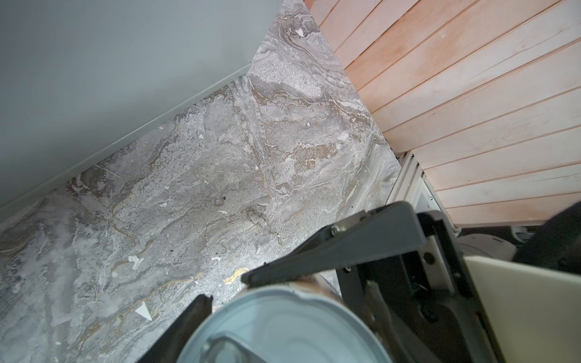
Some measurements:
**Depth reading at the spot at (405,205) in m? Return JSON.**
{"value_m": 0.095}

**How much greater is the camera distance to the spot at (471,213) than to the spot at (189,143) in m? Return JSON.**
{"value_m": 0.324}

**Quick one: depth of the spot at (282,150) in m? Return JSON.**
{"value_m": 0.340}

**Relative to the camera, is the spot at (343,112) farther off than the spot at (236,345)? Return JSON.**
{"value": true}

**how far away is the spot at (416,91) from the camera in this shot
Report lengths in m. Return JSON.**
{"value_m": 0.493}

**Checking: how far is the spot at (236,345) from the spot at (343,112) in m? Return JSON.**
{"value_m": 0.457}

